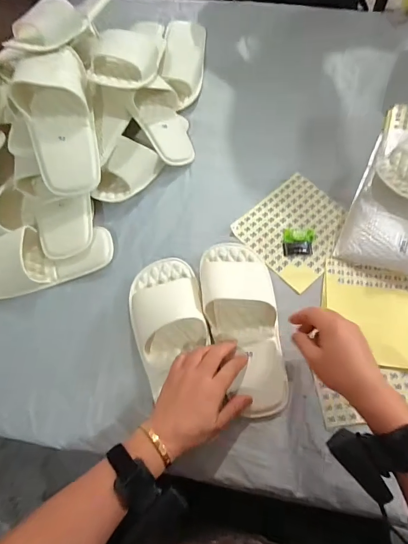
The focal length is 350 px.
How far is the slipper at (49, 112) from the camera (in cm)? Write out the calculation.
Opposite edges: (43, 54), (71, 196)
True span across the view: about 22.9 cm
Span in the image = sqrt((71 - 43)^2 + (196 - 54)^2) = 145 px
Distance from the camera = focal length * true span / span in the image = 350 * 22.9 / 145 = 55.3 cm
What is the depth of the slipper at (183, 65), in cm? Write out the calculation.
Opposite edges: (188, 21), (179, 111)
True span across the view: about 18.5 cm
Span in the image = sqrt((188 - 179)^2 + (111 - 21)^2) = 90 px
Distance from the camera = focal length * true span / span in the image = 350 * 18.5 / 90 = 71.9 cm
